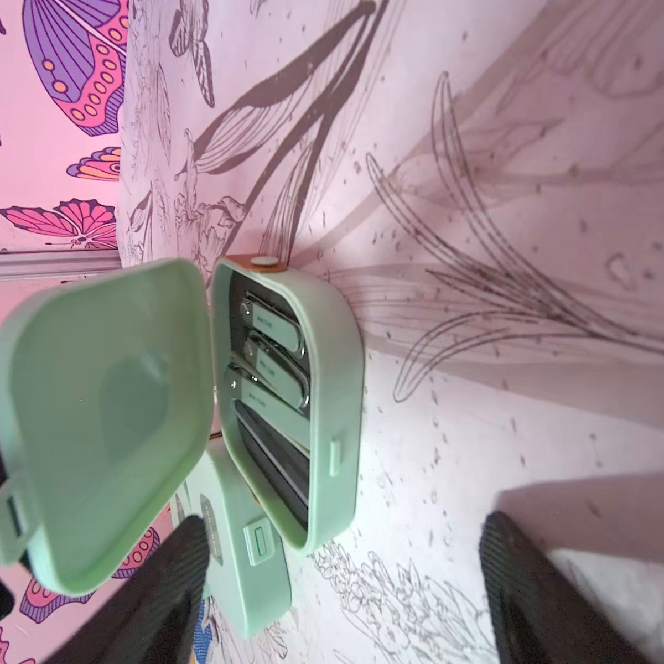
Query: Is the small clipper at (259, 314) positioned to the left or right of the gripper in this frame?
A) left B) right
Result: A) left
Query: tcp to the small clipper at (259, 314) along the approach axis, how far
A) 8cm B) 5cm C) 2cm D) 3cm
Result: A) 8cm
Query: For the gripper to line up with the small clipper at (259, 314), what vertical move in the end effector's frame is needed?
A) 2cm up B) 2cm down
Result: A) 2cm up
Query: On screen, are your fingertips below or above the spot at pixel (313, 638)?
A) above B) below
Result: A) above
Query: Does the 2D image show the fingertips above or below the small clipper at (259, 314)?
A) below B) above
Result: A) below
